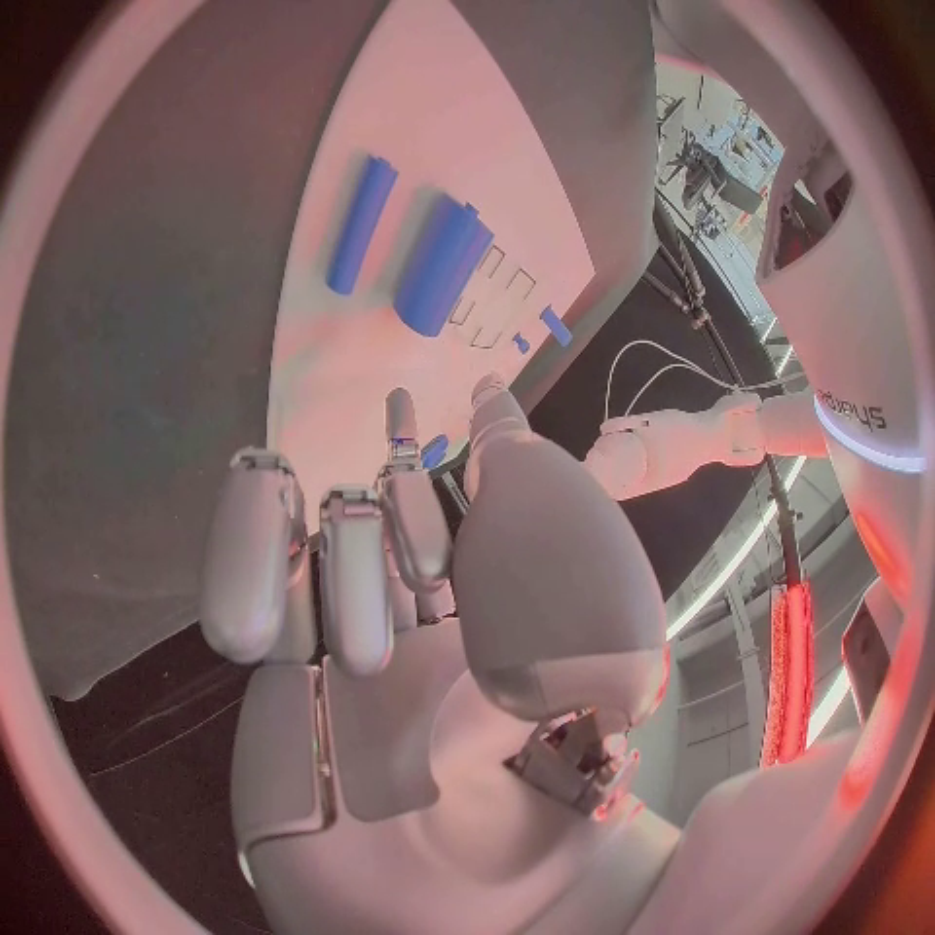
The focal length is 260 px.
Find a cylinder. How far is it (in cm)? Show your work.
Location: (437, 265)
Edges: (412, 328), (471, 207)
Size in the image = √((471 - 412)² + (328 - 207)²) = 135 px
Actual size ≈ 6.2 cm
Depth = focal length × actual size / size in the image = 260 × 6.2 / 135 = 11.9 cm
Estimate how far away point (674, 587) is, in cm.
90.5
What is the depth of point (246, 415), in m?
0.125
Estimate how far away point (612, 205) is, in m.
0.210
